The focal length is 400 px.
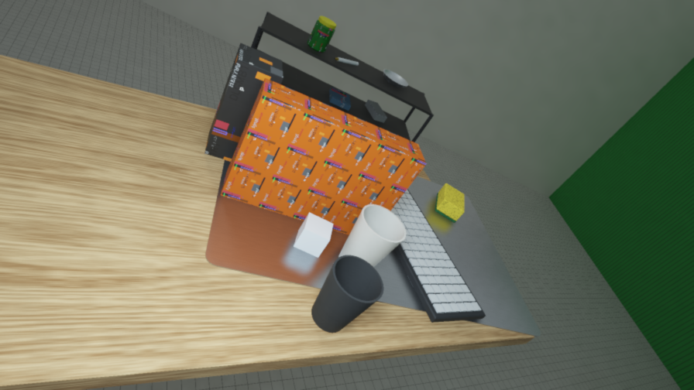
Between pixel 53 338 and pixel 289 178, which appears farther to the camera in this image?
pixel 289 178

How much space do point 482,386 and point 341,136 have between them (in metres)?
1.71

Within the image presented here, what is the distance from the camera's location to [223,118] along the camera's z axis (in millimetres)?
653

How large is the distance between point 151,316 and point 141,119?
38.0 centimetres

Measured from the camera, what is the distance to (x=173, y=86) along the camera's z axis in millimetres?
2436

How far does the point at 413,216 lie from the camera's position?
845 millimetres

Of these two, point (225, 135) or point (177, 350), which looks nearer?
point (177, 350)

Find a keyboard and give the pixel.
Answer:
(432,268)

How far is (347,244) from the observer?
2.081 feet

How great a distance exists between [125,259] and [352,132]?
341 mm

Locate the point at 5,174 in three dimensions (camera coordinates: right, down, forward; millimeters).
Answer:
(-418, -25, 486)

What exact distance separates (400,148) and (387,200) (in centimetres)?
9.6

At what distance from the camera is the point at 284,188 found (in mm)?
637

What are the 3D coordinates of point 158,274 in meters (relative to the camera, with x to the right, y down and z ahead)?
(-0.231, 0.097, 0.486)

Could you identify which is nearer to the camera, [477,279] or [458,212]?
[477,279]

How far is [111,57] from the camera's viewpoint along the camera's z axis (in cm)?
234.9

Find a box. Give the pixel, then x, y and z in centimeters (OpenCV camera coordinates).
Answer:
[317,160], at (-4.6, -5.3, 60.9)

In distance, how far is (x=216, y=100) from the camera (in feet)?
8.39

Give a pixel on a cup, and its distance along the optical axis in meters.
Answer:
(371, 241), 0.591 meters

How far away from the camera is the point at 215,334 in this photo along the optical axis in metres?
0.47
